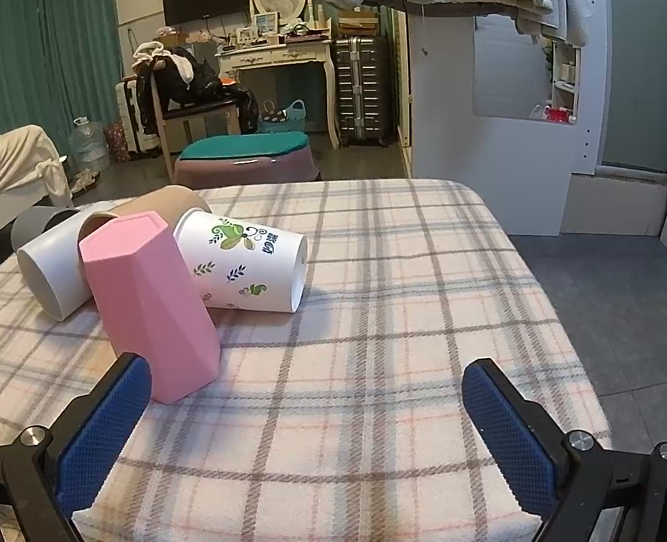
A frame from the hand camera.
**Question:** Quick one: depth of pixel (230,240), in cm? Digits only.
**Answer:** 22.7

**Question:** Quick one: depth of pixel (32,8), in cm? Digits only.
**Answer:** 196.9

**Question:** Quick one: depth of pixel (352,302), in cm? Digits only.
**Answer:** 26.2

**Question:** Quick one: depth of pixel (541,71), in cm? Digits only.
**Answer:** 116.9

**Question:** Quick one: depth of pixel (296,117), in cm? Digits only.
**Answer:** 191.5

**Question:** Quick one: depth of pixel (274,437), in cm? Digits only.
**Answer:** 17.4

